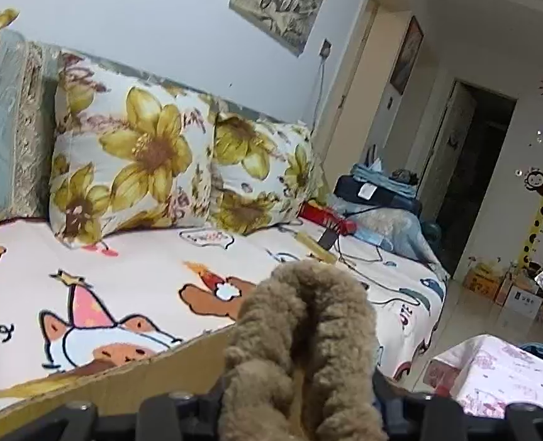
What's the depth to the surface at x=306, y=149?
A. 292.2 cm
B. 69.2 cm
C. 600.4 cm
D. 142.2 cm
D
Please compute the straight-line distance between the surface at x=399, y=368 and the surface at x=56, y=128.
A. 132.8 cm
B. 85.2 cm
B
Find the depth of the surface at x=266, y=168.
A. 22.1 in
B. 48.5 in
B
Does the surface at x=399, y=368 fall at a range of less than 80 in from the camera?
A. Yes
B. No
A
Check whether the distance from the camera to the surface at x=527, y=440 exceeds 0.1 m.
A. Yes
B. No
B
